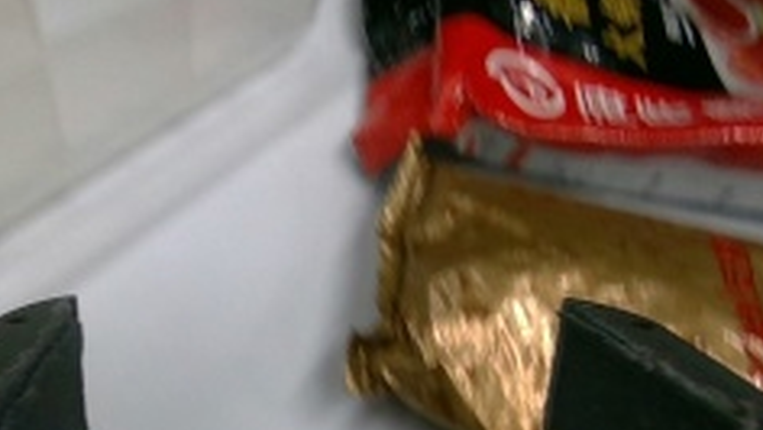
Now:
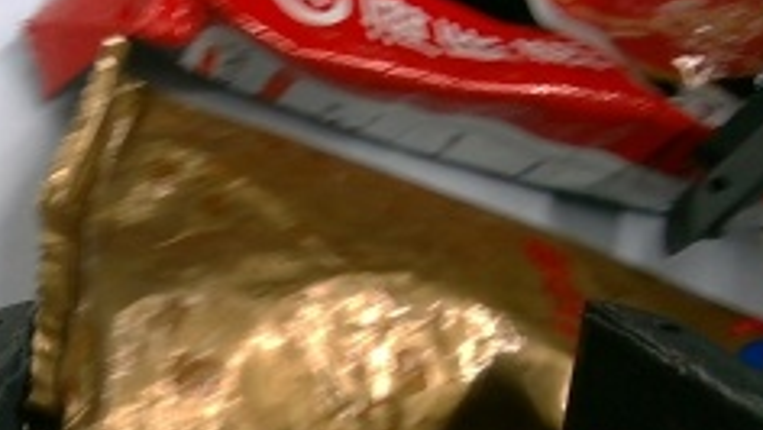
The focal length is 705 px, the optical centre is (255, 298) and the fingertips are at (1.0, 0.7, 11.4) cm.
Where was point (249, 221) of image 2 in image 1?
[502, 232]
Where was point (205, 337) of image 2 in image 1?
[478, 295]
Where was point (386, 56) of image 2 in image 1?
[596, 130]
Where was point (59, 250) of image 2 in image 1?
[390, 256]
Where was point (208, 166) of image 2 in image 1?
[474, 204]
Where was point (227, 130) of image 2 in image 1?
[488, 186]
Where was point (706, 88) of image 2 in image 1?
out of view
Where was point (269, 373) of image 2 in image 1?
[518, 313]
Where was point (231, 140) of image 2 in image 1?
[489, 190]
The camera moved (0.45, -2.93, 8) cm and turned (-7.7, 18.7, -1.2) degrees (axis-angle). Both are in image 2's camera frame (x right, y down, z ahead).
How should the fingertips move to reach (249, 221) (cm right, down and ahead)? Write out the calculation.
Same point in image 1: (502, 232)
Lens distortion: small
With the camera's turn undone = (502, 232) rotated by (7.7, -18.7, 1.2) degrees = (267, 143)
Parallax in y = 143 - 221 = -78 px
Pixels from centre = 143 - 298 = -155 px
Depth = (focal length * move down - pixels from centre * move ahead) / parallax = (705 * (-2.93) - (-155) * 8) / (-78) = (-2065.65 - (-1240)) / (-78) = -825.65 / (-78) = 10.6 cm
Right of the camera = (x - centre x) * depth / focal length = (249 - 255) * 10.6 / 705 = -0.1 cm
Down from the camera = (y - centre y) * depth / focal length = (221 - 298) * 10.6 / 705 = -1.2 cm
From the fingertips = (right, down, depth) - fingertips = (-0.1, -1.2, 10.6) - (1.0, 0.7, 11.4) = (-1.1, -1.9, -0.8) cm
If I closed now, would that point be between the fingertips? no
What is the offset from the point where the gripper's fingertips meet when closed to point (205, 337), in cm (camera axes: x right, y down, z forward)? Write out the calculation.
Same point in image 1: (478, 295)
Lens distortion: small
With the camera's turn undone = (478, 295) rotated by (7.7, -18.7, 1.2) degrees = (242, 203)
Parallax in y = 203 - 337 = -134 px
Pixels from centre = 203 - 298 = -95 px
Depth = (focal length * move down - pixels from centre * move ahead) / parallax = (705 * (-2.93) - (-95) * 8) / (-134) = (-2065.65 - (-760)) / (-134) = -1305.65 / (-134) = 9.7 cm
Right of the camera = (x - centre x) * depth / focal length = (205 - 255) * 9.7 / 705 = -0.7 cm
Down from the camera = (y - centre y) * depth / focal length = (337 - 298) * 9.7 / 705 = 0.5 cm
From the fingertips = (right, down, depth) - fingertips = (-0.7, 0.5, 9.7) - (1.0, 0.7, 11.4) = (-1.7, -0.2, -1.7) cm
If I closed now, would that point be between the fingertips? yes
